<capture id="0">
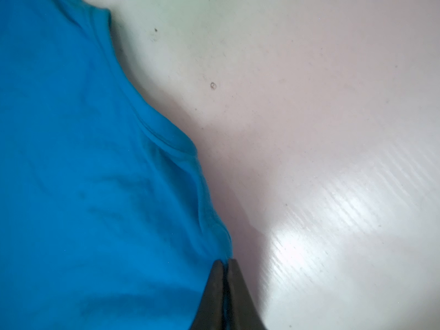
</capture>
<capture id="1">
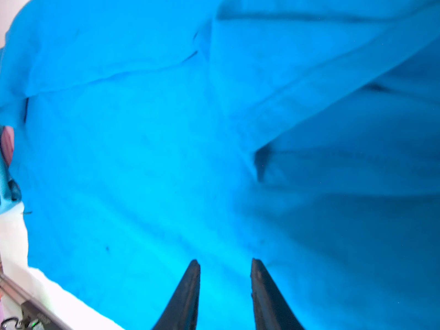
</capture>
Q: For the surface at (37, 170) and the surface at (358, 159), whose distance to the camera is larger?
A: In terms of distance to the camera, between the surface at (37, 170) and the surface at (358, 159) the larger belongs to the surface at (37, 170).
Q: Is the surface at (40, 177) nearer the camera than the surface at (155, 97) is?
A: nope
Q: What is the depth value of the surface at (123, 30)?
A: From the viewpoint of this photo, the surface at (123, 30) is 0.156 metres away.
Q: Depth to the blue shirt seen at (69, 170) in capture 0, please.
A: The blue shirt seen at (69, 170) in capture 0 sits 0.166 metres from the camera.
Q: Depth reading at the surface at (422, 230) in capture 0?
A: Looking through the camera, the surface at (422, 230) in capture 0 is about 0.118 metres away.
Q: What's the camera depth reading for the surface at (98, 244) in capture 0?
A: The range from the camera to the surface at (98, 244) in capture 0 is 0.159 metres.
